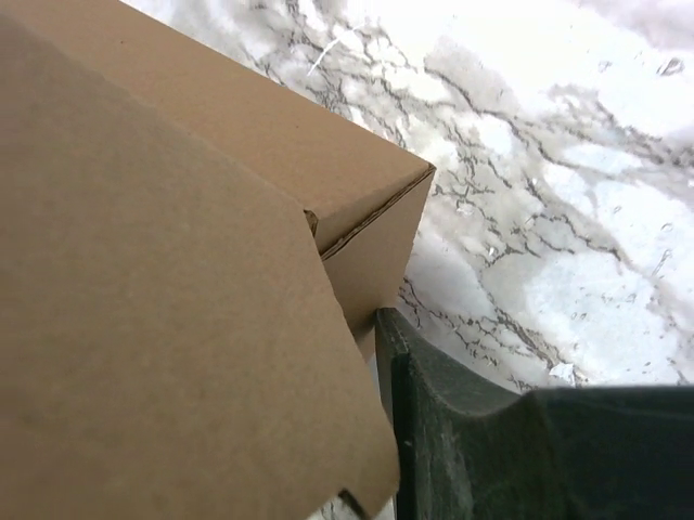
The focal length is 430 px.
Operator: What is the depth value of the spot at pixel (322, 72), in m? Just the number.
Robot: 0.227
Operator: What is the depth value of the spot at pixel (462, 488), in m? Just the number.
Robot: 0.053
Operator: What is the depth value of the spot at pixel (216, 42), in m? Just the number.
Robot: 0.253
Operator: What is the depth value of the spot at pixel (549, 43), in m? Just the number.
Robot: 0.192
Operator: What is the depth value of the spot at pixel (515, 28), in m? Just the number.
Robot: 0.198
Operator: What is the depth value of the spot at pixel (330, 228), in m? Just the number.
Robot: 0.097
